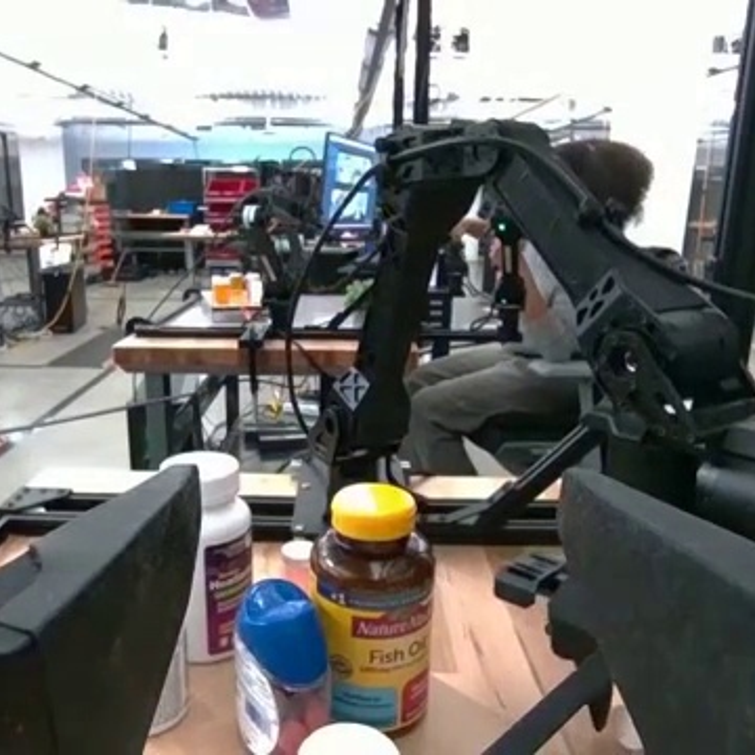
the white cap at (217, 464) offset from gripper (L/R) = 8.8 cm to the left
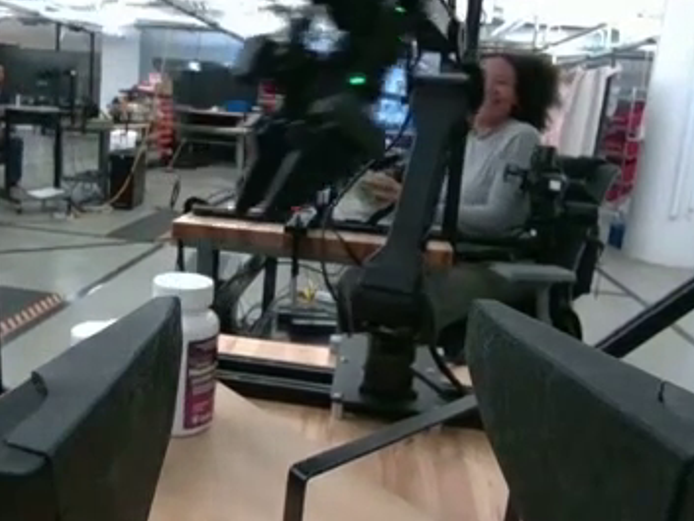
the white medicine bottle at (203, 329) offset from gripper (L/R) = 7.6 cm to the left
